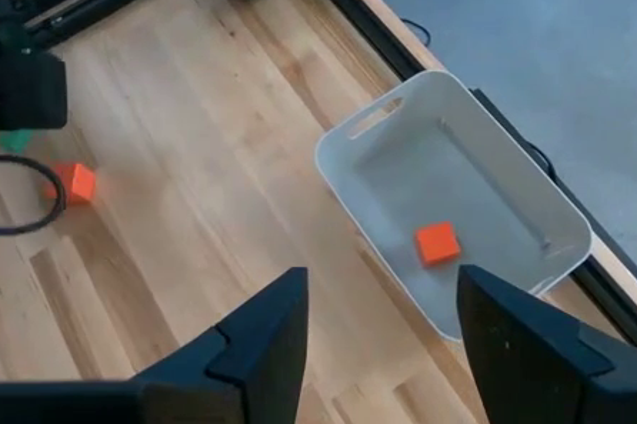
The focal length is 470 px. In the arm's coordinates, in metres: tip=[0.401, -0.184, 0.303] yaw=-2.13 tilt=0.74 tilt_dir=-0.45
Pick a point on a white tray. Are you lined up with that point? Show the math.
White tray: at (514, 197)
Spot straight below the gripper: (393, 359)
Offset right in the picture ≈ 0.116 m
Offset up in the picture ≈ 0.139 m
Picture right, in the arm's axes = (cos(yaw), sin(yaw)) = (cos(-2.13), sin(-2.13)) = (-0.531, -0.848)
Picture up, in the arm's axes = (-sin(yaw), cos(yaw)) = (0.848, -0.531)
Move = offset right · picture right + offset up · picture up = 0.116 · (-0.531, -0.848) + 0.139 · (0.848, -0.531) = (0.056, -0.172) m
Target = tip + move = (0.401, -0.184) + (0.056, -0.172) = (0.457, -0.356) m
Length of the move = √(0.056² + (-0.172)²) = 0.181 m
Lined up (within 0.02 m)? 0.181 ≥ 0.02, so no
